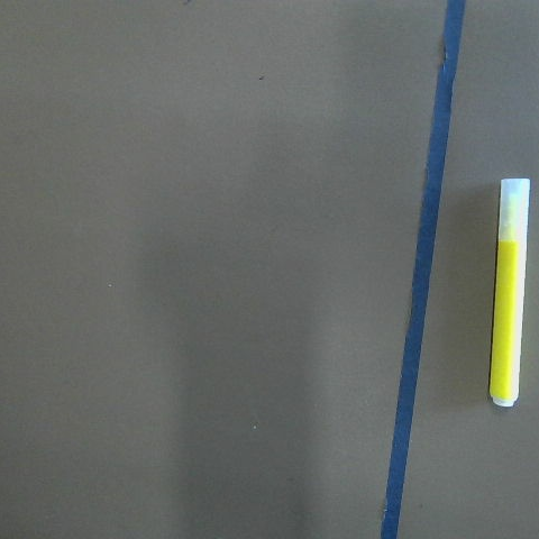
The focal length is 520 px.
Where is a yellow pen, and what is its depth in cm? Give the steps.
Position in the image: (514, 188)
Opposite edges: (502, 406), (515, 179)
Size in the image = √((515 − 502)² + (406 − 179)²) = 227 px
Physical size ≈ 13.2 cm
Depth = focal length × physical size ÷ size in the image = 520 × 13.2 ÷ 227 = 30.2 cm
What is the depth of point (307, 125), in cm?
31.4
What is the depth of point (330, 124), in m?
0.312
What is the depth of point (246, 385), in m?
0.333
